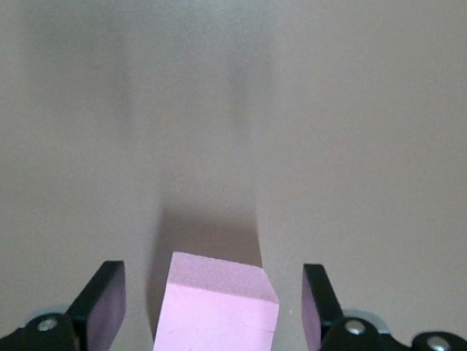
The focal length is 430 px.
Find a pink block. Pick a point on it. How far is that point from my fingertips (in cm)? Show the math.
Where the fingertips would meet: at (213, 295), depth: about 16.4 cm
Pink block: at (220, 305), depth: about 21.9 cm
Forward = object depth - fingertip depth = 21.9 - 16.4 = 5.5 cm
Right of the fingertips: about 0.0 cm
Down from the fingertips: about 2.6 cm
Straight-line distance = sqrt(forward^2 + right^2 + down^2) = sqrt(5.5^2 + 0.0^2 + 2.6^2) = 6.1 cm
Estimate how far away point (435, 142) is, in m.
0.294
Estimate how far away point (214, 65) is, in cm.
27.6
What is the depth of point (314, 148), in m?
0.284
